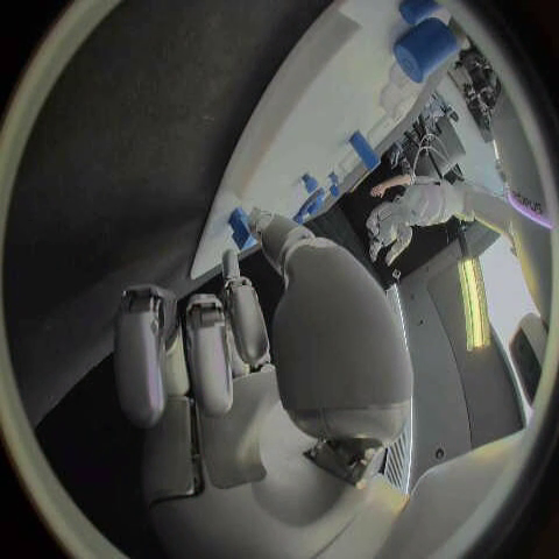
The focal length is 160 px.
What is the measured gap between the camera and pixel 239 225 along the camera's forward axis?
12.6 cm

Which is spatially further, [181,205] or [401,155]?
[401,155]

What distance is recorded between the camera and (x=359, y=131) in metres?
0.128

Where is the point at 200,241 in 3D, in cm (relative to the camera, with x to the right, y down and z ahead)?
(-6.6, -2.7, 13.0)

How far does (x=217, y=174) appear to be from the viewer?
0.089m

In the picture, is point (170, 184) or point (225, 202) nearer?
point (170, 184)

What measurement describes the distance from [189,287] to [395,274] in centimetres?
328.1

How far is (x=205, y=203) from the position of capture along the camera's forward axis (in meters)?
0.102

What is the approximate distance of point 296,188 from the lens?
0.152 metres

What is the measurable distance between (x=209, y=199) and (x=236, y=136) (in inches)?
1.65

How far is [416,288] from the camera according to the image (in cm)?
187.8

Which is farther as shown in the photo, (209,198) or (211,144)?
(209,198)

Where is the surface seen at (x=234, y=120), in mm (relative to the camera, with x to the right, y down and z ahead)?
(-21, -67, 66)

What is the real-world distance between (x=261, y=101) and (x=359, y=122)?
11.6 cm

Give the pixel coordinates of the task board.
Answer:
[339, 93]

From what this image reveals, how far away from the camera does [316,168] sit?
14.4 cm

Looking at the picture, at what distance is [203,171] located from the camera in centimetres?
7.9

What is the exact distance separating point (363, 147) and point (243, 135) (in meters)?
0.129
